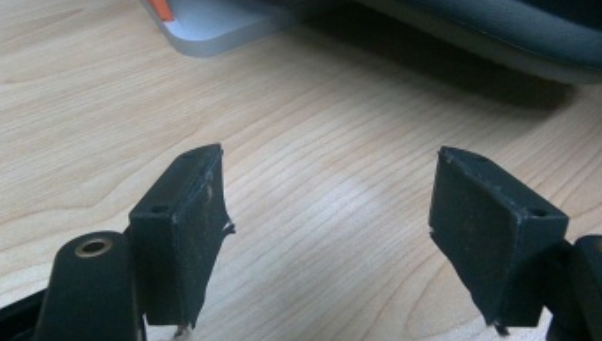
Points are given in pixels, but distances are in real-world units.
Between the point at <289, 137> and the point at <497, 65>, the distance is 13.4cm.
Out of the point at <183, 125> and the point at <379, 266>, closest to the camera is the point at <379, 266>.
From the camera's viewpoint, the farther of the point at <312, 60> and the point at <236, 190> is the point at <312, 60>.
